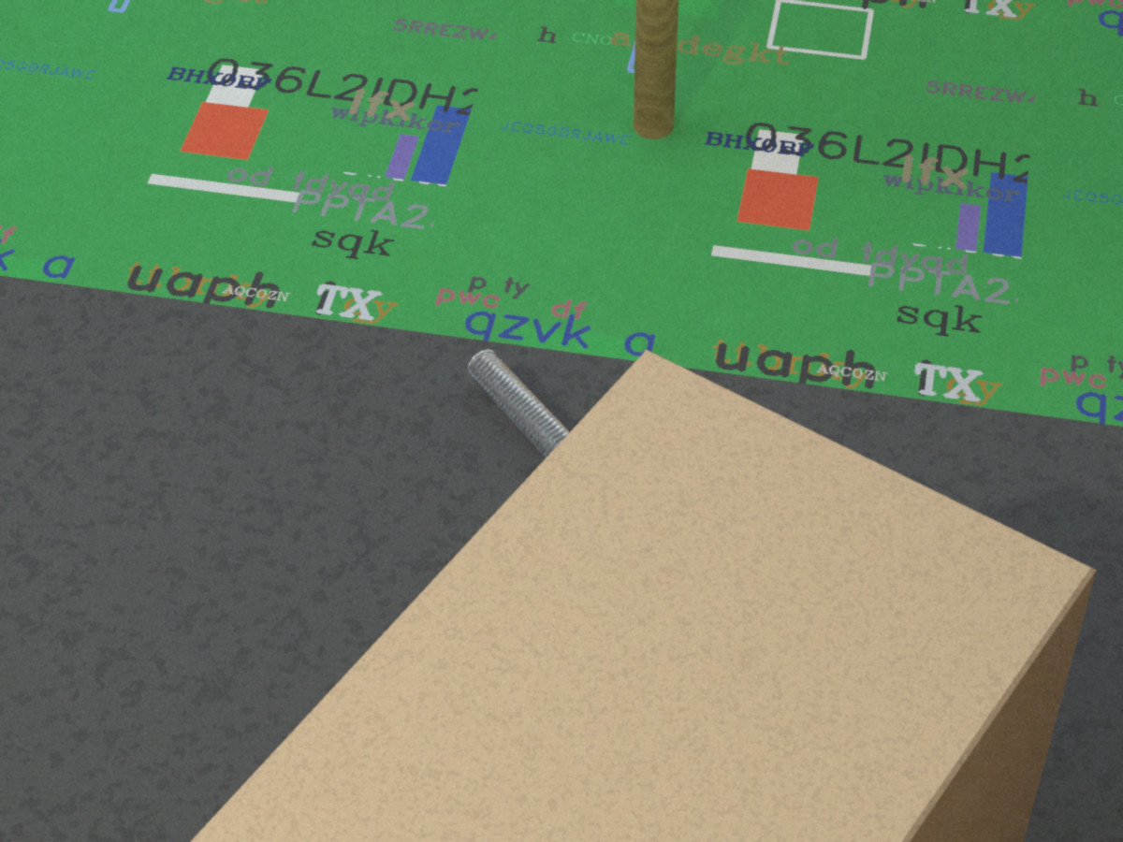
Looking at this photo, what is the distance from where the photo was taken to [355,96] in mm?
1603

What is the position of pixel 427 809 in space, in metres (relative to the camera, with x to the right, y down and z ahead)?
(-0.020, 0.059, 0.348)

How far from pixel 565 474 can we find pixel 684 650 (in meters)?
0.04

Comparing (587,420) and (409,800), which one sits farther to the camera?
(587,420)

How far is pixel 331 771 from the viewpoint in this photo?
1.159 ft

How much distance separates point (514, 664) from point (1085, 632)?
16.3 centimetres

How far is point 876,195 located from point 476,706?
1.21 m

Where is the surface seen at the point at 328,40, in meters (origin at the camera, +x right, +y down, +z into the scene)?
(-0.166, -0.271, 1.645)

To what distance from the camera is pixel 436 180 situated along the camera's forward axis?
154.5cm

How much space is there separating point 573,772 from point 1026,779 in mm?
101

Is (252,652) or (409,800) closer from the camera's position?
(409,800)

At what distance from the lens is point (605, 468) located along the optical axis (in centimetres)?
39.4

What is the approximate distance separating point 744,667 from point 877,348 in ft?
3.57

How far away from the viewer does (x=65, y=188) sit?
5.059 ft

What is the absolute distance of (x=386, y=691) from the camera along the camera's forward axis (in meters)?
0.36

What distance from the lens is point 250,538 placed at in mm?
499

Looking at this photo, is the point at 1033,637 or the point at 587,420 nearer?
the point at 1033,637

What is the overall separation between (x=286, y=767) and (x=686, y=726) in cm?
6.2

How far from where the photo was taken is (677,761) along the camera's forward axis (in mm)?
354

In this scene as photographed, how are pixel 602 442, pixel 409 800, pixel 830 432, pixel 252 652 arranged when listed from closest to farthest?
pixel 409 800, pixel 602 442, pixel 252 652, pixel 830 432

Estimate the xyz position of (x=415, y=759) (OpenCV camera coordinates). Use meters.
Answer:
(-0.023, 0.052, 0.355)

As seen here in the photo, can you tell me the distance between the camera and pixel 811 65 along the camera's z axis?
5.327ft

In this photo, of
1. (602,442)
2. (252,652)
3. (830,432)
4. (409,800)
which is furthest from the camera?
(830,432)
